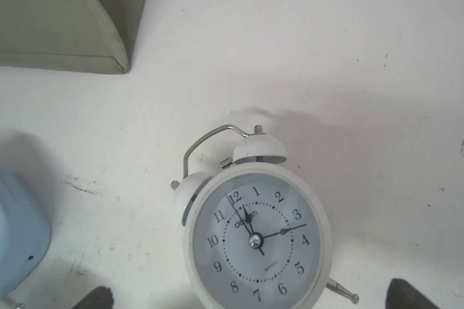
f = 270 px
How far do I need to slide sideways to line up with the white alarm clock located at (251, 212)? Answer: 1.4 centimetres to the right.
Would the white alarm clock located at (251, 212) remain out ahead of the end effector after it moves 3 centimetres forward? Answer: Yes.
